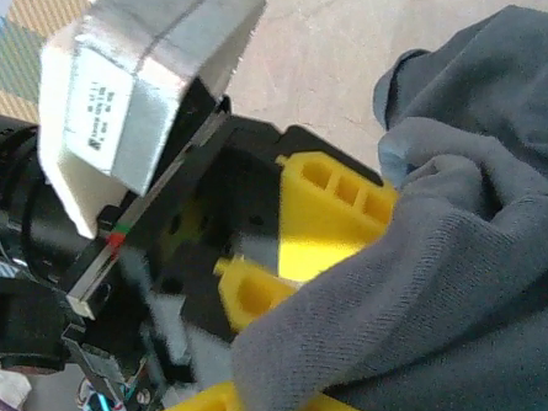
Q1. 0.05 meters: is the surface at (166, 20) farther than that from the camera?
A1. yes

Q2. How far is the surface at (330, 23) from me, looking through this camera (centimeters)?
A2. I'd say 40.1 centimeters.

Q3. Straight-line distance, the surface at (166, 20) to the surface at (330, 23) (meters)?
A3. Roughly 0.335 meters in a straight line.

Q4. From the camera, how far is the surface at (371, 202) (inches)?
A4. Its depth is about 6.5 inches.

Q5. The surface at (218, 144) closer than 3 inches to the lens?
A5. no

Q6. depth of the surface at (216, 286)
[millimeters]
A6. Close to 126 millimeters.

